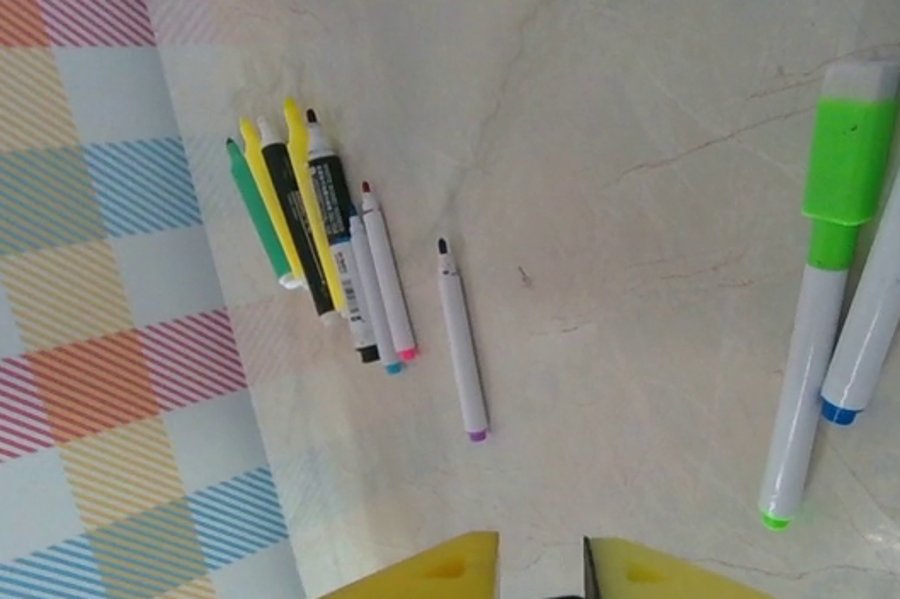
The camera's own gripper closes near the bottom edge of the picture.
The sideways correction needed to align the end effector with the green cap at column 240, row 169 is 0.200 m left.
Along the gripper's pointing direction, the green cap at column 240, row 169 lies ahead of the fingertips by 0.371 m.
